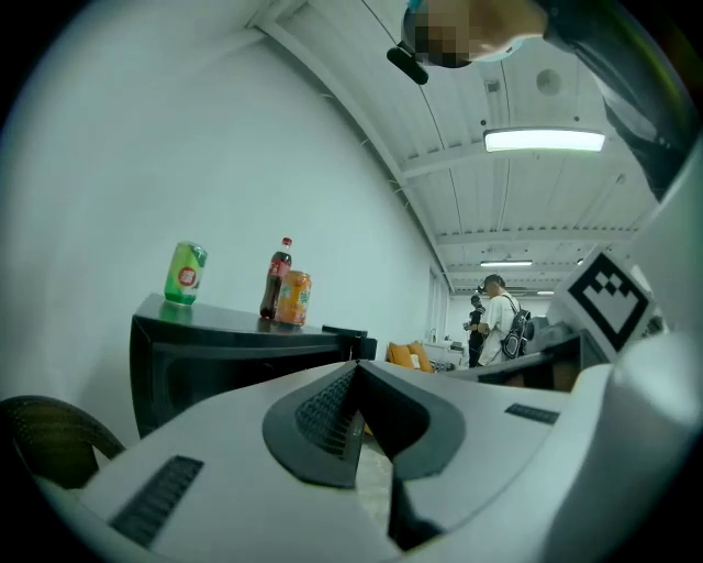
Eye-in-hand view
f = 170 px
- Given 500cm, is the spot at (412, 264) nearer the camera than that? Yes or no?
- yes
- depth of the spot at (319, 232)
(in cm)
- 96cm
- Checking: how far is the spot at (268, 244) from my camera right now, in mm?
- 718mm
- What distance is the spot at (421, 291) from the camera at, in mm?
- 2583mm
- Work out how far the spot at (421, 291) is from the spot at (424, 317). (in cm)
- 54cm
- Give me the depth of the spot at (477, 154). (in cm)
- 108cm
